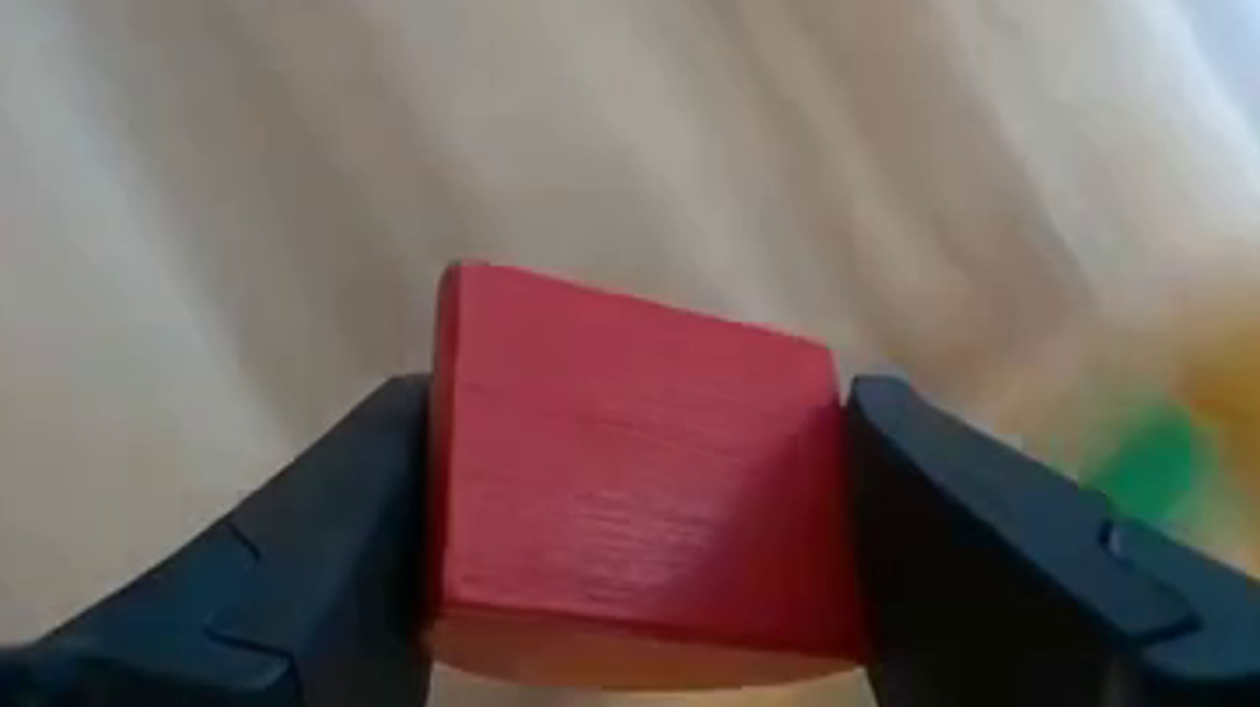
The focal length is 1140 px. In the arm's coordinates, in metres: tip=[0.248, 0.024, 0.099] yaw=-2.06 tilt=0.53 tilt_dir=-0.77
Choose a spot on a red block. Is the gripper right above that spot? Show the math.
Red block: at (645, 512)
Spot straight below the gripper: (651, 419)
Gap right in the picture ≈ -0.006 m
Gap up in the picture ≈ -0.006 m
Picture right, in the arm's axes = (cos(yaw), sin(yaw)) = (cos(-2.06), sin(-2.06)) = (-0.470, -0.883)
Picture up, in the arm's axes = (-sin(yaw), cos(yaw)) = (0.883, -0.470)
Move = gap right × picture right + gap up × picture up = -0.006 × (-0.470, -0.883) + (-0.006) × (0.883, -0.470) = (-0.002, 0.008) m
Target = tip + move = (0.248, 0.024) + (-0.002, 0.008) = (0.246, 0.032) m
Length of the move = √((-0.002)² + 0.008²) = 0.008 m
Lined up (within 0.02 m)? 0.008 < 0.02, so yes
